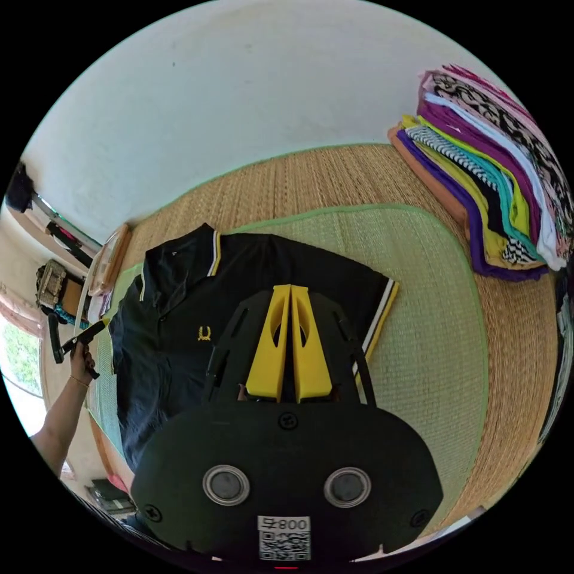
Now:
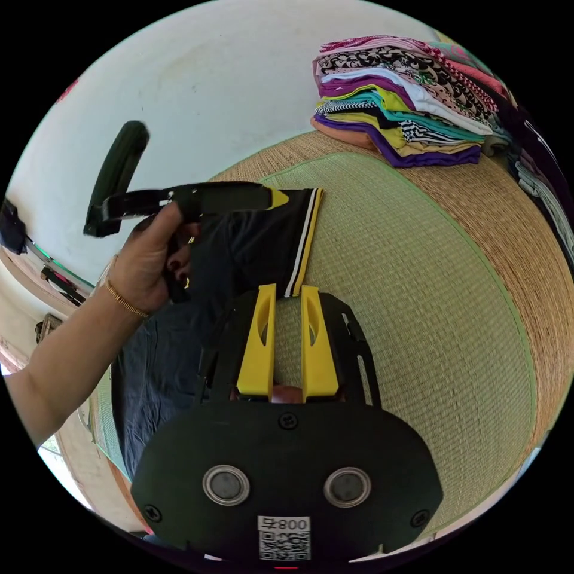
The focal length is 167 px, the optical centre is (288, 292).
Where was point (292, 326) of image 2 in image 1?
hidden
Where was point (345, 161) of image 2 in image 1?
[427, 233]
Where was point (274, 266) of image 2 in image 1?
hidden
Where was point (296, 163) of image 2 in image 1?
[366, 200]
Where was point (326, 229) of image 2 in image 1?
[381, 349]
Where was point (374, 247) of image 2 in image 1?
[413, 391]
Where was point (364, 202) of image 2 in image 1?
[430, 324]
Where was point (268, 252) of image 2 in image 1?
hidden
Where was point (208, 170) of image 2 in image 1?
[247, 153]
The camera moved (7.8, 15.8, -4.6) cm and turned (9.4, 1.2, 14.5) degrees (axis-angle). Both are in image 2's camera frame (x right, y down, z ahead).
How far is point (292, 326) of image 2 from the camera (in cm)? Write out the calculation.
Same point in image 1: hidden, so can't triangulate
Depth by eye ≈ 18.1 cm
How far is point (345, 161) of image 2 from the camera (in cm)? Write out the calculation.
Same point in image 1: (427, 233)
Lens distortion: too large to triangulate
Depth by eye ≈ 27.8 cm
